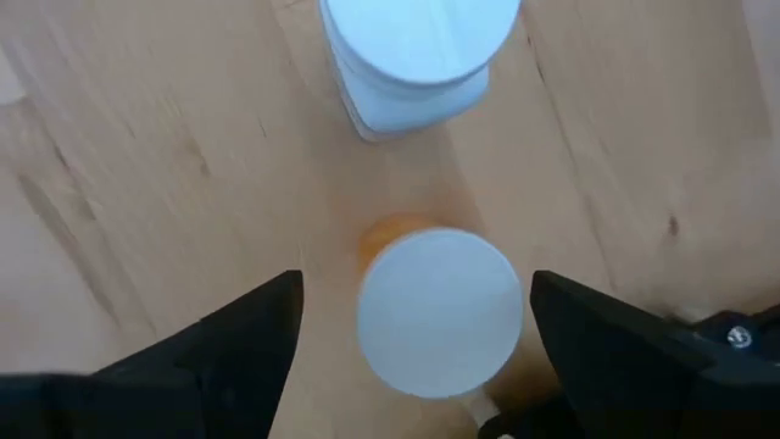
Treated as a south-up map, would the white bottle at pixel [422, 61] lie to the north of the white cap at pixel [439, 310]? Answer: No.
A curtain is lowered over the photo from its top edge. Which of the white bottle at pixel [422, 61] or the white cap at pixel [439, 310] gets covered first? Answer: The white bottle.
